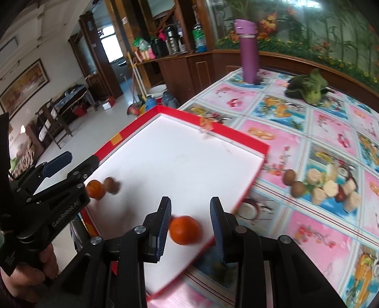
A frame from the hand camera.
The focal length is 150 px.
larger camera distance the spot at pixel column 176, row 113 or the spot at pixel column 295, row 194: the spot at pixel column 176, row 113
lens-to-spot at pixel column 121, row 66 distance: 3.46m
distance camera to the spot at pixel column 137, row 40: 1.37m
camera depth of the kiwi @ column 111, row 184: 0.22m
